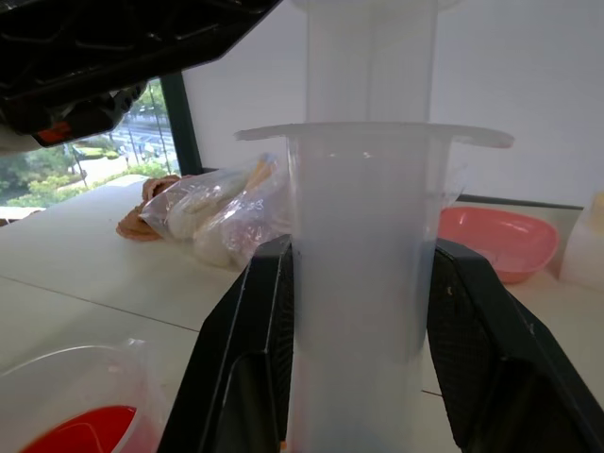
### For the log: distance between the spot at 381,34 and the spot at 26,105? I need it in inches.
I'd say 3.4 inches.

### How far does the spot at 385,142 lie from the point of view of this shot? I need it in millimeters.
About 76 millimeters from the camera.

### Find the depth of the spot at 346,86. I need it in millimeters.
Roughly 86 millimeters.

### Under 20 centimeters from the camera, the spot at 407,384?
yes

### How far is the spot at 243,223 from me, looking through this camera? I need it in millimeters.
446 millimeters.

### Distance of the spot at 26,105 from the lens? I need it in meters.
I'd estimate 0.092 meters.

